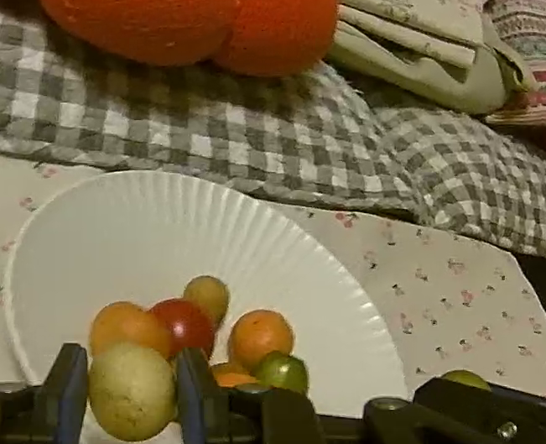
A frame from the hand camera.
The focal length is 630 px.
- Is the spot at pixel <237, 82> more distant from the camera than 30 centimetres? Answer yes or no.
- Yes.
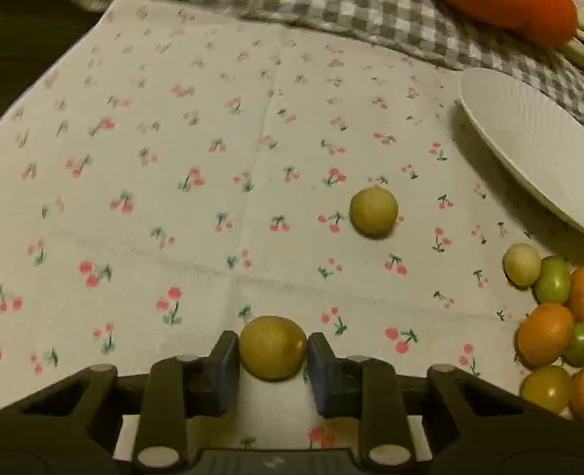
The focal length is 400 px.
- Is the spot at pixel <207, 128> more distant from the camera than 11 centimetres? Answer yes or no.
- Yes.
